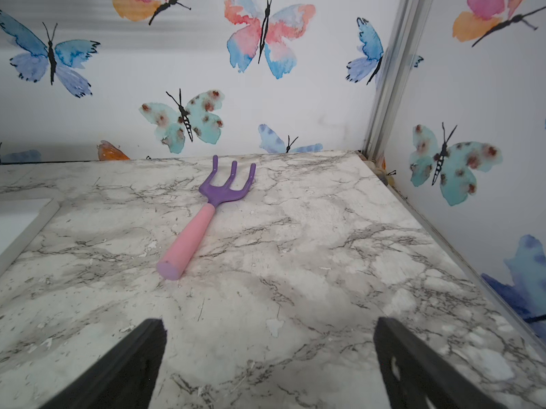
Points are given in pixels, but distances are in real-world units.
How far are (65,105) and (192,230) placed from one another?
36.9 cm

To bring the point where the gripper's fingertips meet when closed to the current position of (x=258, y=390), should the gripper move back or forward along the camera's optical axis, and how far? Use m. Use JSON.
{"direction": "forward", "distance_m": 0.071}

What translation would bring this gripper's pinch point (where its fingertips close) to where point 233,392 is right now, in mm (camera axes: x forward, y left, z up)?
(69, 26, -76)

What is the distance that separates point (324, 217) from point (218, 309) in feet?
0.584

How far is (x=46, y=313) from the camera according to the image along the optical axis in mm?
197

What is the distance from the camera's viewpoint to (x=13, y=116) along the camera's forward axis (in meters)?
0.390

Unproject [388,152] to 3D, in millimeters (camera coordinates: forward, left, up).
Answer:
(471, -231, 97)

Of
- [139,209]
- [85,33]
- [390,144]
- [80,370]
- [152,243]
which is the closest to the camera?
[80,370]

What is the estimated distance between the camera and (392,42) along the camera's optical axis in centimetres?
40.8

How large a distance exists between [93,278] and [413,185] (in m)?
0.484

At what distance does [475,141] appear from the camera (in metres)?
0.318

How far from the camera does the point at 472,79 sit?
31.8 centimetres

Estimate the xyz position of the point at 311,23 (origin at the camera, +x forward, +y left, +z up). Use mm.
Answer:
(378, -62, 277)

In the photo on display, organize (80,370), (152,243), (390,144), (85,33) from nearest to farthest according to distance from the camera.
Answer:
(80,370) → (152,243) → (85,33) → (390,144)

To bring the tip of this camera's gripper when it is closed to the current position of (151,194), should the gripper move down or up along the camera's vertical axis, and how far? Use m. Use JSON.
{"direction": "up", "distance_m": 0.064}

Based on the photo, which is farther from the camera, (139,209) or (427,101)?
(427,101)

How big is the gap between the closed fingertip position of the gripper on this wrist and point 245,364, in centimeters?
10.8

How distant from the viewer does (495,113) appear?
0.967 feet

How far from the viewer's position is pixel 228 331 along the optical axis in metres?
0.196

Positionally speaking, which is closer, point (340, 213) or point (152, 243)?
point (152, 243)

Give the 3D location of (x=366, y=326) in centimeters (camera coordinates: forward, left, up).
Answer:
(20.7, -8.2, -10.1)

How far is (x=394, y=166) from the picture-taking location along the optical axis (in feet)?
1.498

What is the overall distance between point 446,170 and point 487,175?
0.184 feet

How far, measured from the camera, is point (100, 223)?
287 millimetres

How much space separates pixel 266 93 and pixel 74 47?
32.2 cm

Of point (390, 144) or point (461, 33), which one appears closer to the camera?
point (461, 33)

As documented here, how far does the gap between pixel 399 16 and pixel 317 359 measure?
486 millimetres
